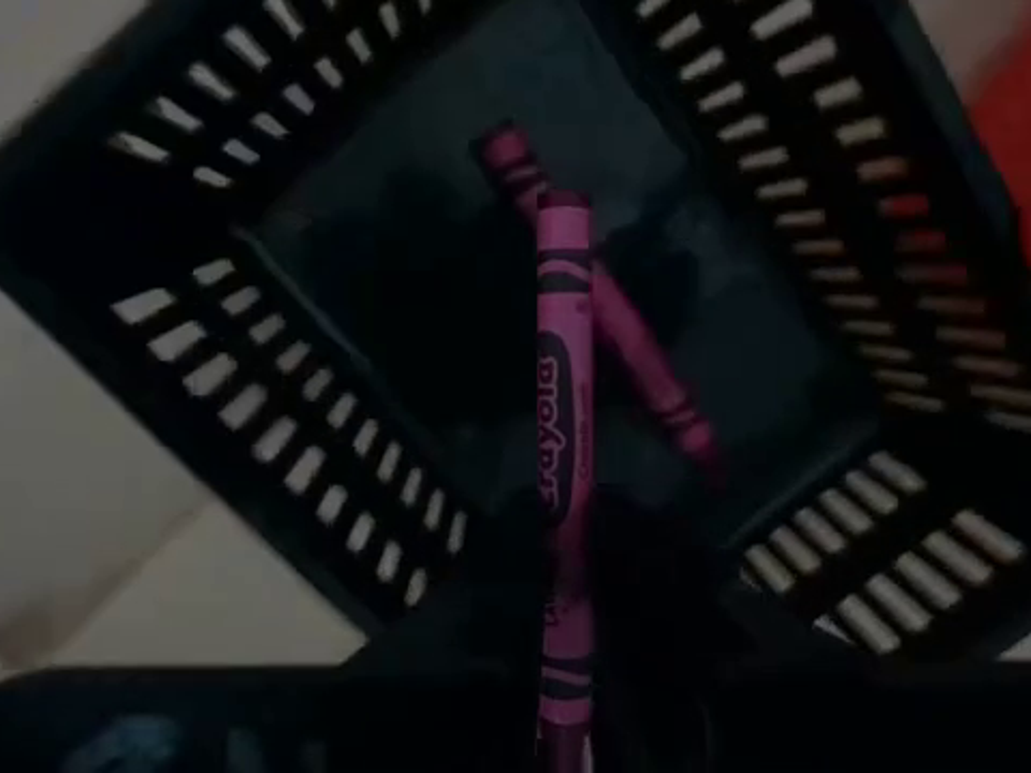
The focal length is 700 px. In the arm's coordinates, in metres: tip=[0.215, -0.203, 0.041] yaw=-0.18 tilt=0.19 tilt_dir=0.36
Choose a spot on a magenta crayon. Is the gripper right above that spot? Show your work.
Magenta crayon: pixel (576, 449)
Where the gripper would land: (519, 426)
Offset right in the image ≈ -0.003 m
Offset up in the image ≈ 0.014 m, after correcting for the viewing angle (in raw pixels, the point is below the landing spot)
Image right, in the arm's axes = (cos(yaw), sin(yaw)) = (cos(-0.18), sin(-0.18)) = (0.984, -0.179)
Image up, in the arm's axes = (-sin(yaw), cos(yaw)) = (0.179, 0.984)
Move = offset right × image right + offset up × image up = -0.003 × (0.984, -0.179) + 0.014 × (0.179, 0.984) = (0.000, 0.014) m
Target = tip + move = (0.215, -0.203) + (0.000, 0.014) = (0.215, -0.189) m
Distance to move = √(0.000² + 0.014²) = 0.014 m
Lined up (within 0.02 m)? 0.014 < 0.02, so yes
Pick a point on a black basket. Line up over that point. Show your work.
Black basket: pixel (948, 494)
Where the gripper would land: (519, 426)
Offset right in the image ≈ 0.083 m
Offset up in the image ≈ -0.010 m
Image right, in the arm's axes = (cos(yaw), sin(yaw)) = (cos(-0.18), sin(-0.18)) = (0.984, -0.179)
Image up, in the arm's axes = (-sin(yaw), cos(yaw)) = (0.179, 0.984)
Move = offset right × image right + offset up × image up = 0.083 × (0.984, -0.179) + (-0.010) × (0.179, 0.984) = (0.080, -0.025) m
Target = tip + move = (0.215, -0.203) + (0.080, -0.025) = (0.295, -0.228) m
Distance to move = √(0.080² + (-0.025)²) = 0.084 m
Already lined up (within 0.02 m)? 0.084 ≥ 0.02, so no
